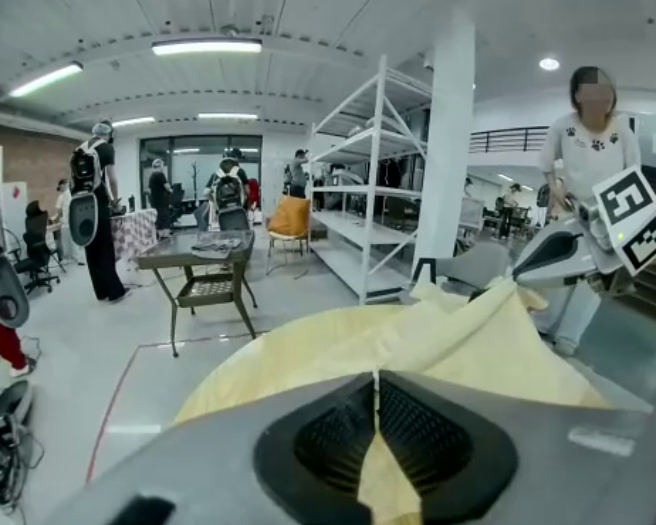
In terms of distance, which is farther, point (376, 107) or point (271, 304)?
point (271, 304)

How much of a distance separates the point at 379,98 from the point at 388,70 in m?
0.285

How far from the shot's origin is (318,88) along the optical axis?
3412 mm

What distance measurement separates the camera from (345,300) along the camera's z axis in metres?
2.058

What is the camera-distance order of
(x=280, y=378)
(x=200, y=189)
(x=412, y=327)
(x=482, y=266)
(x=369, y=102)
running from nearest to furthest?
(x=280, y=378)
(x=412, y=327)
(x=482, y=266)
(x=369, y=102)
(x=200, y=189)

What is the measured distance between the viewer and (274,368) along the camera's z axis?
0.289 meters

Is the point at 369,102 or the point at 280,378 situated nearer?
the point at 280,378

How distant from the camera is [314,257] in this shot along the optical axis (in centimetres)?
334.8

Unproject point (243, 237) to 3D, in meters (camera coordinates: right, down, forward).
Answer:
(-0.576, -0.168, 1.444)

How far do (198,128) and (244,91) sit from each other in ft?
7.584

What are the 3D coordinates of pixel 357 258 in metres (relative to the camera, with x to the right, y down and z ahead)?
(0.375, -0.048, 2.760)

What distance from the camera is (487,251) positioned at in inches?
39.05

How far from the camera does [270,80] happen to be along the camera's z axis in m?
3.128

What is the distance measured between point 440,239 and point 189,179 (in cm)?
628.4

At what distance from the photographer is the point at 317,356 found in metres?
0.307

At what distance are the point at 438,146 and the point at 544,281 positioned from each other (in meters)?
1.638

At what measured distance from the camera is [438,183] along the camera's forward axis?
1.439 m

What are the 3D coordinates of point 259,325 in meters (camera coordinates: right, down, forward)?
(-0.546, 0.486, 1.633)

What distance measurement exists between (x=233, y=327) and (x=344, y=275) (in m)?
1.150

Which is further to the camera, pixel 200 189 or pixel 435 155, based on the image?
pixel 200 189

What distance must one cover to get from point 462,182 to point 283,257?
2.604 m

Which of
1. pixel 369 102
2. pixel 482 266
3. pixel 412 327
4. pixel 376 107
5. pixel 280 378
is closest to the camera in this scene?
pixel 280 378

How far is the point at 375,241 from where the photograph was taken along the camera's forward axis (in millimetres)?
1713
